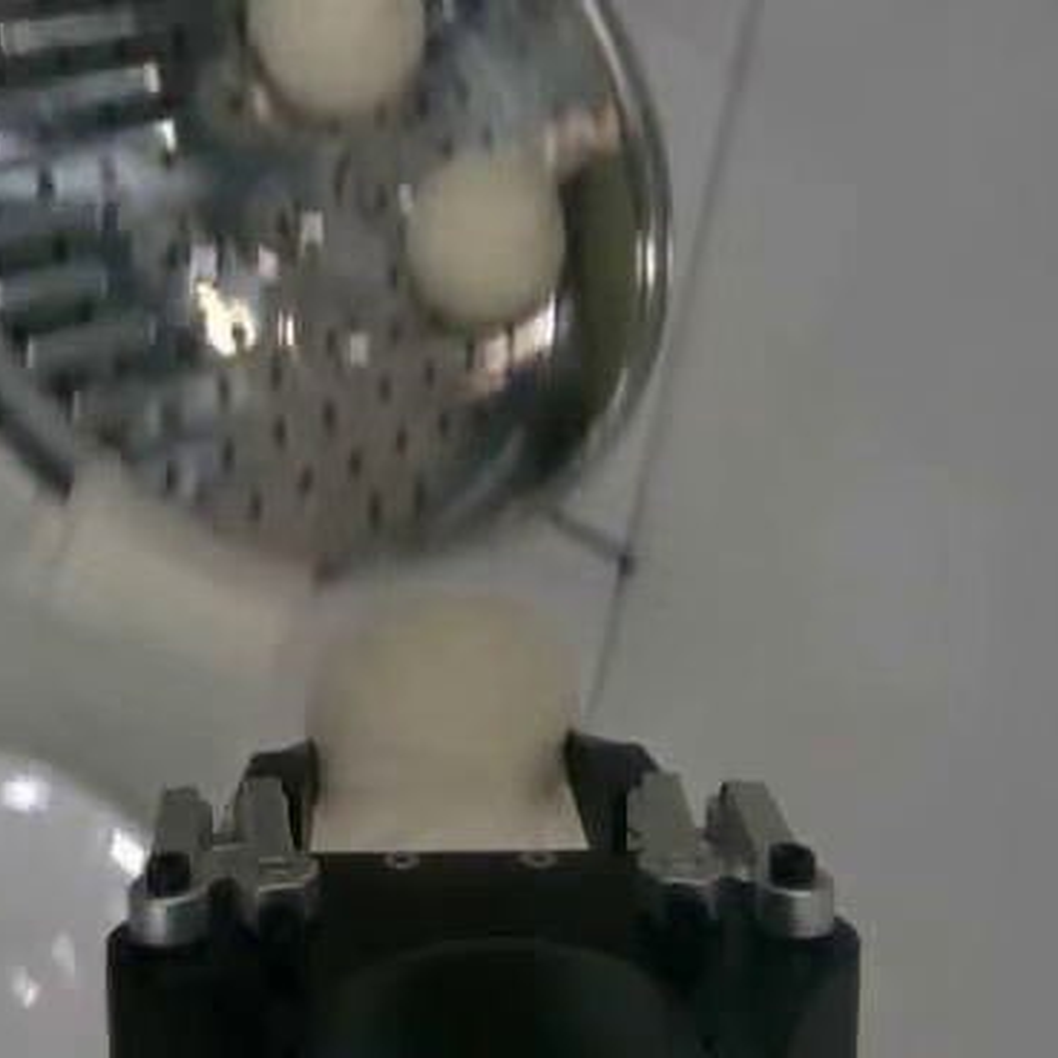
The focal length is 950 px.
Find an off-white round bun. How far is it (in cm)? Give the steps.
Pixel: (329, 87)
Endpoints: (260, 58), (418, 58)
Apparent size = 418 - 260 = 158 px
Real size: about 6.5 cm
Depth = focal length * real size / apparent size = 950 * 6.5 / 158 = 39.1 cm
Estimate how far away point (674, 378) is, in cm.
68.0
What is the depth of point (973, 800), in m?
0.79
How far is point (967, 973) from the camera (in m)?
0.77
